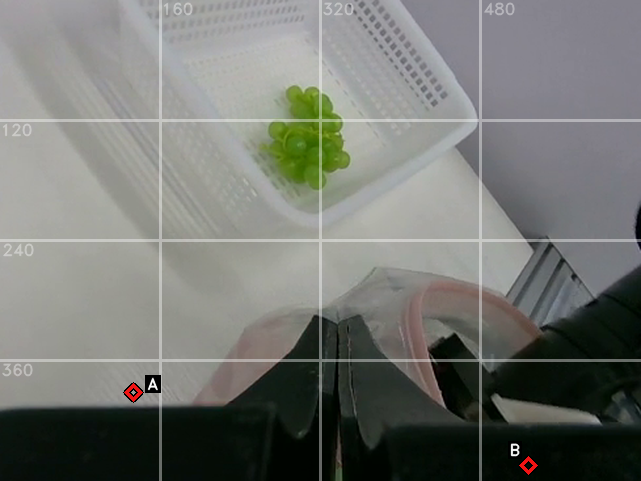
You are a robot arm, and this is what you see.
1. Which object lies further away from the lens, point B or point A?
In terms of distance to the camera, between point B and point A the larger belongs to point A.
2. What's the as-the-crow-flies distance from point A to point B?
Going straight from point A to point B covers 36.0 cm.
